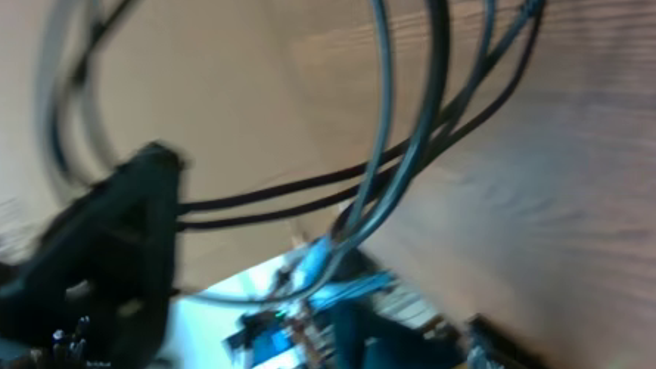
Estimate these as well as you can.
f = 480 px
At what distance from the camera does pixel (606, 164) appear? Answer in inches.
Approx. 13.0 in.
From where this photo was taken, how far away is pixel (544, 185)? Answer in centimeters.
Approx. 39.3 cm.
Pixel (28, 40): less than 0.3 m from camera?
No.
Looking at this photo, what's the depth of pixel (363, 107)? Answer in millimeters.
Approx. 661 mm.
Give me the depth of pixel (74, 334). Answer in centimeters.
Approx. 18.2 cm.
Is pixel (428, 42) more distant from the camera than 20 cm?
Yes.
